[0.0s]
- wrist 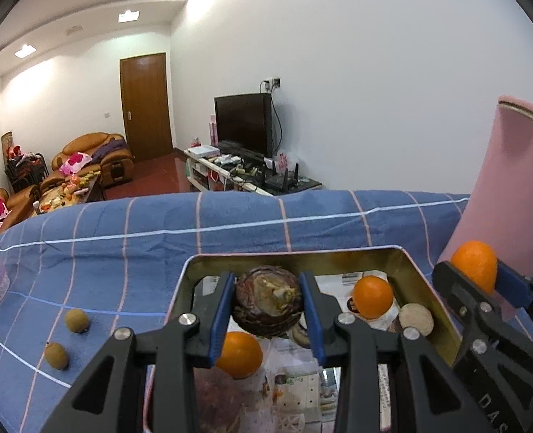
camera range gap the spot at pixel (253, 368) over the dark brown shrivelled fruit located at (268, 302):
25 mm
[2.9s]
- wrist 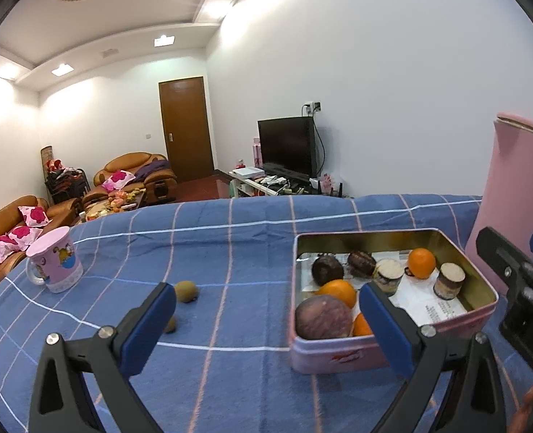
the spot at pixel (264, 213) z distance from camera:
309 mm
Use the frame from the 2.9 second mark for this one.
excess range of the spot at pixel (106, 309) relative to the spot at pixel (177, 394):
84 mm
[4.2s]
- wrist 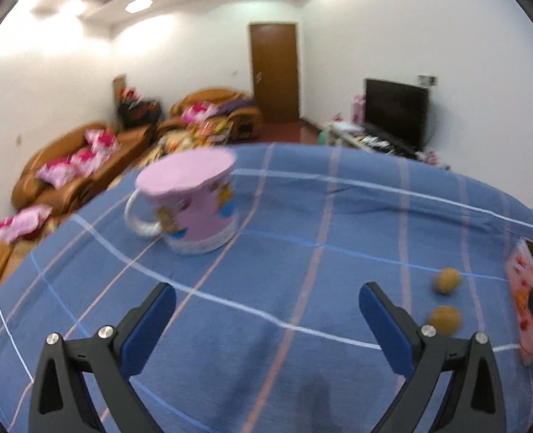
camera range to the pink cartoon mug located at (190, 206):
180 mm
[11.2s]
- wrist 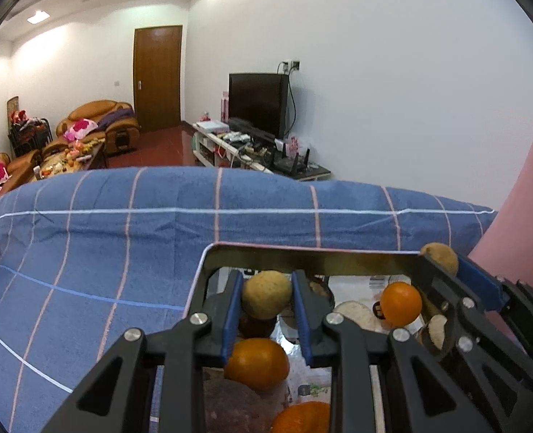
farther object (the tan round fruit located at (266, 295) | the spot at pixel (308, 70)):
the spot at pixel (308, 70)
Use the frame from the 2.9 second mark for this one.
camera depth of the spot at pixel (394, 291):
199 mm
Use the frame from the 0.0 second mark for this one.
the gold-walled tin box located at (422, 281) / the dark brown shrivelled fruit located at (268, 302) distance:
138 mm
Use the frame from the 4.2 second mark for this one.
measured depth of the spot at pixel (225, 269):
195 mm
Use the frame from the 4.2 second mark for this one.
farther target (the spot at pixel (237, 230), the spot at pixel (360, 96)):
the spot at pixel (360, 96)
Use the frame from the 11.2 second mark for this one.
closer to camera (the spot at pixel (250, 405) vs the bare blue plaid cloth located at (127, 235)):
the spot at pixel (250, 405)
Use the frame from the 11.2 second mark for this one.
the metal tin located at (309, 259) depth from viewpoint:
167 mm
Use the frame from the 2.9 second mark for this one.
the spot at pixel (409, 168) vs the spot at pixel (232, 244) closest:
the spot at pixel (232, 244)
